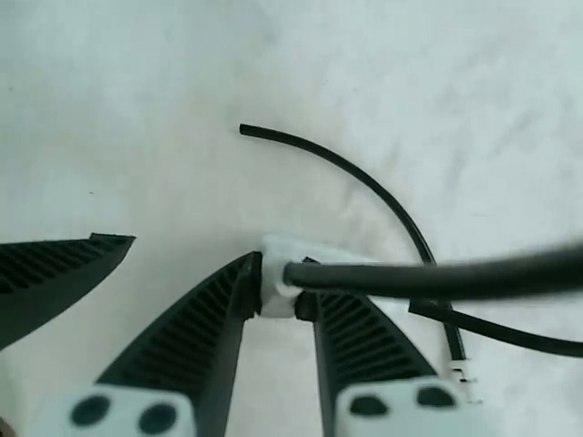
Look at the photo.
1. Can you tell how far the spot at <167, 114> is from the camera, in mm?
Around 157 mm.
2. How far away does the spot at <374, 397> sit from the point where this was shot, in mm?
The camera is 76 mm from the spot at <374, 397>.
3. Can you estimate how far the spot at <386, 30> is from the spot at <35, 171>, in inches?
My estimate is 5.7 in.
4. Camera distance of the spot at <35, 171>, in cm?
That's 16.3 cm.
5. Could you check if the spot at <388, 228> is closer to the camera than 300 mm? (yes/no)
Yes.
